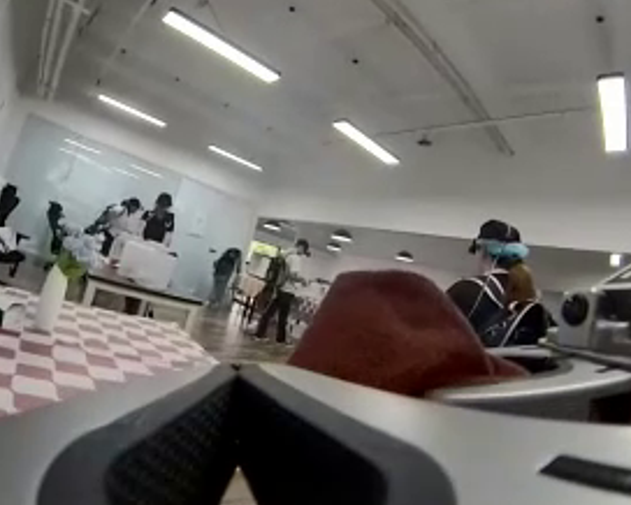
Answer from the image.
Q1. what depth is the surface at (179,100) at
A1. roughly 188.1 inches

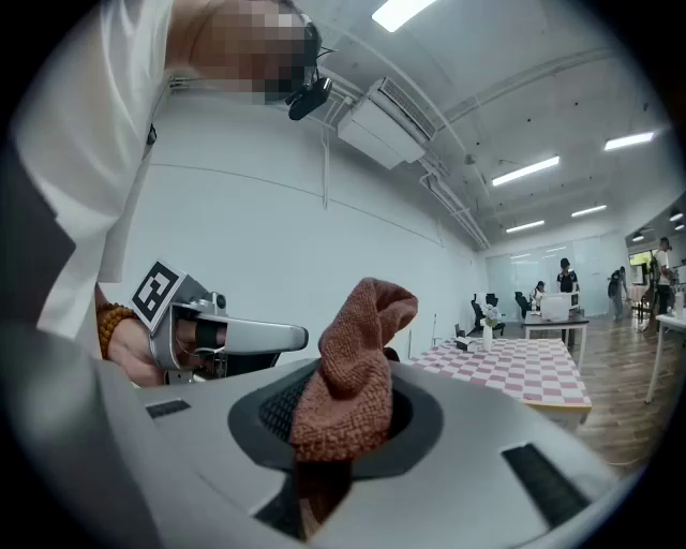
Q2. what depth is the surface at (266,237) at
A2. roughly 43.1 inches

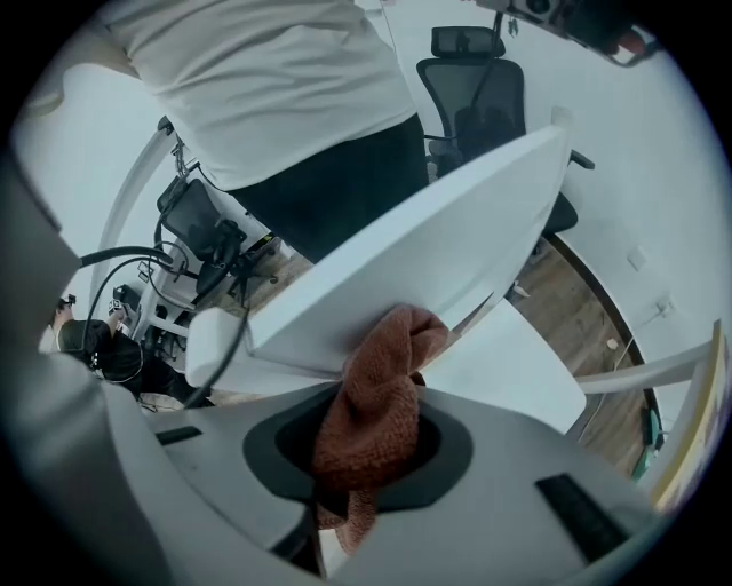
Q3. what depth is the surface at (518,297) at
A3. roughly 28.3 inches

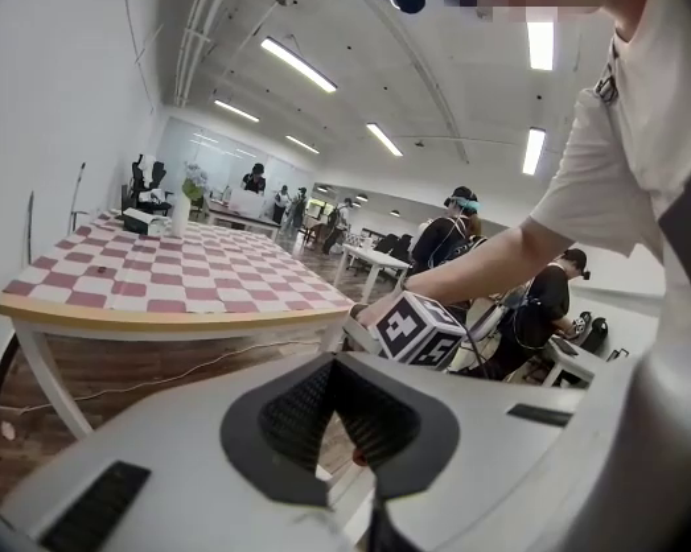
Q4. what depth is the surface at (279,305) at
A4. roughly 21.3 inches

